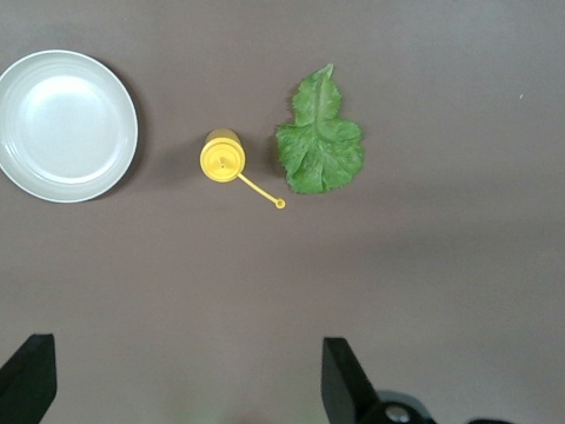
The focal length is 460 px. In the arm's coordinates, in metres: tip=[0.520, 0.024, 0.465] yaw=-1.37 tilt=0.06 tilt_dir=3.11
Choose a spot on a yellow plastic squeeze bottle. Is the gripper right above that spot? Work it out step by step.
Yellow plastic squeeze bottle: at (224, 157)
Going straight down, the gripper lands at: (216, 164)
Error right in the image ≈ 0.010 m
Error up in the image ≈ 0.031 m
Image right, in the arm's axes = (cos(yaw), sin(yaw)) = (cos(-1.37), sin(-1.37)) = (0.199, -0.980)
Image up, in the arm's axes = (-sin(yaw), cos(yaw)) = (0.980, 0.199)
Move = error right × image right + error up × image up = 0.010 × (0.199, -0.980) + 0.031 × (0.980, 0.199) = (0.032, -0.004) m
Target = tip + move = (0.520, 0.024) + (0.032, -0.004) = (0.552, 0.020) m
Distance to move = √(0.032² + (-0.004)²) = 0.032 m
Lined up (within 0.02 m)? 0.032 ≥ 0.02, so no
